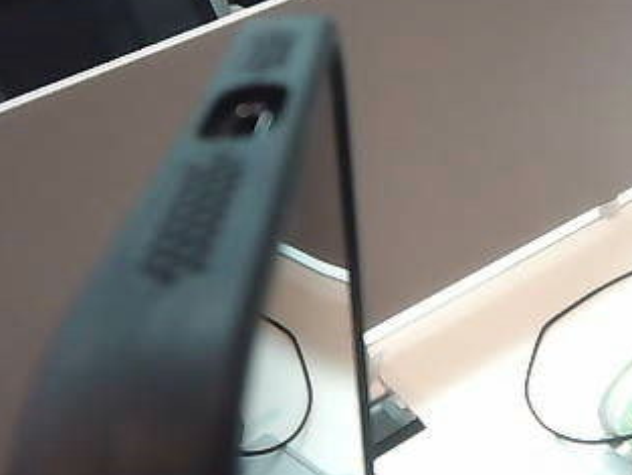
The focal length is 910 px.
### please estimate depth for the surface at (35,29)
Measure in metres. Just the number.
2.139

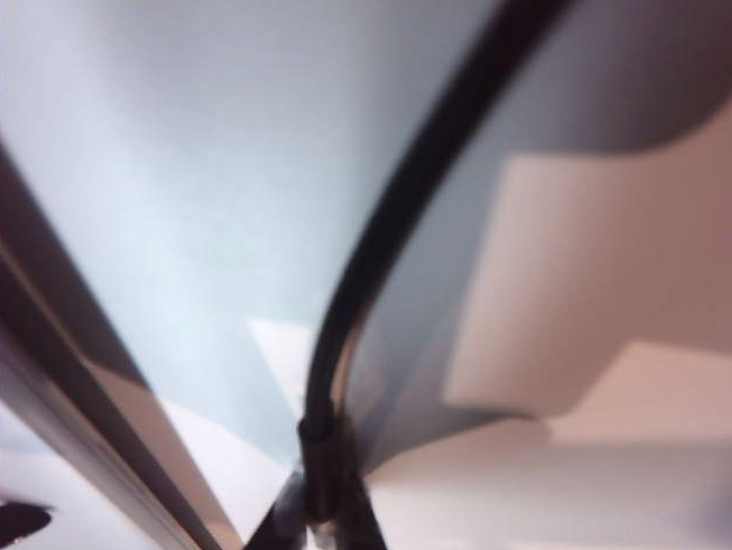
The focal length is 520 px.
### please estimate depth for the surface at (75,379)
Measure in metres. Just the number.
0.083

